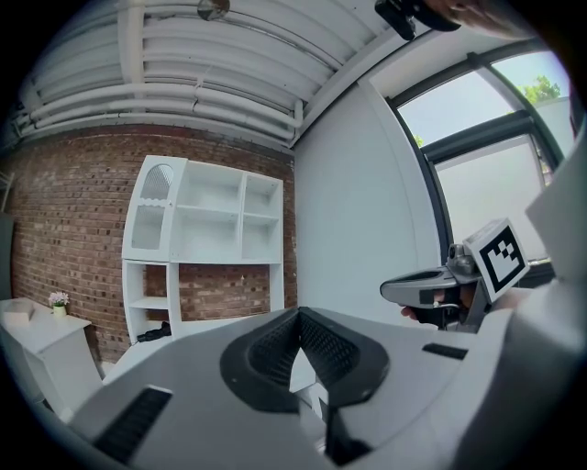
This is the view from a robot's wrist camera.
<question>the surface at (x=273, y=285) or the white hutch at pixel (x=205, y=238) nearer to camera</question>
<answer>the white hutch at pixel (x=205, y=238)</answer>
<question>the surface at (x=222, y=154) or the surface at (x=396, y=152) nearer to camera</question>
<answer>the surface at (x=396, y=152)</answer>
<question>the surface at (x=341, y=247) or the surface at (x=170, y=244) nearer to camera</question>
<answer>the surface at (x=170, y=244)</answer>
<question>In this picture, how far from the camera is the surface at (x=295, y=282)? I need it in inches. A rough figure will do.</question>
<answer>53 inches</answer>
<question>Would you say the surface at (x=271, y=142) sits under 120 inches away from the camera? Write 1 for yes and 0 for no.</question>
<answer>1</answer>
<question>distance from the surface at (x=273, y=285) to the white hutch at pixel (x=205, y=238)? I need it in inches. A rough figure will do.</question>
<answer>25 inches</answer>
